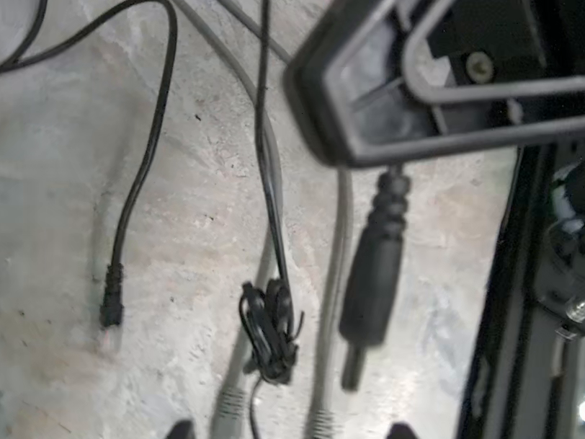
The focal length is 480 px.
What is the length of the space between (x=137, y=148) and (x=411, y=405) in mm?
238

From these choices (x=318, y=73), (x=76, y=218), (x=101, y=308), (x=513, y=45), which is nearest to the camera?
(x=318, y=73)

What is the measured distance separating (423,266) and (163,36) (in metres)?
0.260

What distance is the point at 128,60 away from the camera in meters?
0.357

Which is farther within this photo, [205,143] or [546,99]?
[205,143]

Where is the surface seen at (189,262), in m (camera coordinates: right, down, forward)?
(-0.066, 0.024, 0.312)

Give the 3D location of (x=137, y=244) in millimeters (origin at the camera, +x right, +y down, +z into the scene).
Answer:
(-98, 13, 308)

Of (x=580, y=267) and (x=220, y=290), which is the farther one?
(x=580, y=267)

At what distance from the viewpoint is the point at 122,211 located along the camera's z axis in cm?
30.8

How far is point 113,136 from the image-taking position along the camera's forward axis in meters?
0.331

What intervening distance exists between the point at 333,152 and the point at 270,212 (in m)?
0.272

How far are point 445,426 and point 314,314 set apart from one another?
0.102 meters

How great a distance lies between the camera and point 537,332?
358 mm

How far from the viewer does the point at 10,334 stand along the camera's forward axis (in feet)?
0.891

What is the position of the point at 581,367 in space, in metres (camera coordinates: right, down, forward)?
(0.203, 0.095, 0.355)

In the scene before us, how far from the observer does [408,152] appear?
67 millimetres

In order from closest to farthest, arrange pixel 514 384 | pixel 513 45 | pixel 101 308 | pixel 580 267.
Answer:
pixel 513 45, pixel 101 308, pixel 514 384, pixel 580 267

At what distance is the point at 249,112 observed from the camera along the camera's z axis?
36.8 cm

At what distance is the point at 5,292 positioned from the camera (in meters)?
0.278

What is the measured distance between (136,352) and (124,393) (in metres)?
0.021

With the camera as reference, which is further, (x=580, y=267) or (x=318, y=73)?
(x=580, y=267)

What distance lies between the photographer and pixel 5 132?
12.31 inches

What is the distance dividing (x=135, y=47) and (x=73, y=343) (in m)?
0.207
